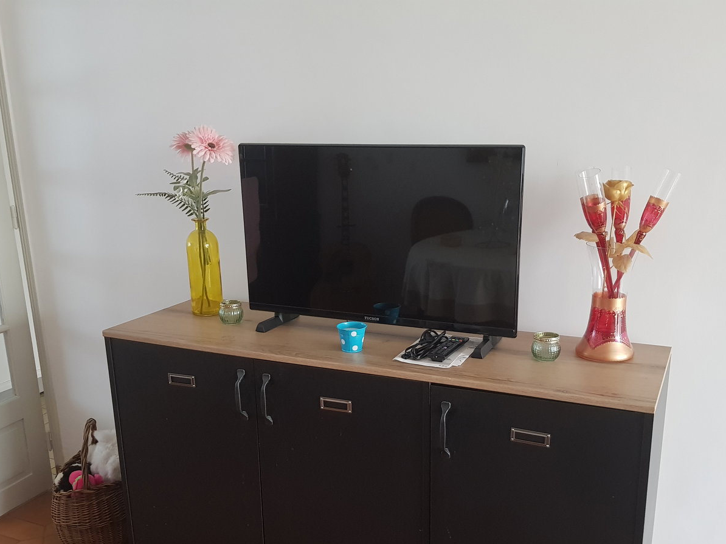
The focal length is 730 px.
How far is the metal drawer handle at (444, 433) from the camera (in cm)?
155.3
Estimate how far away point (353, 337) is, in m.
1.708
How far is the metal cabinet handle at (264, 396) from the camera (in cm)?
171.9
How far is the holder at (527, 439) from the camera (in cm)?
149.2
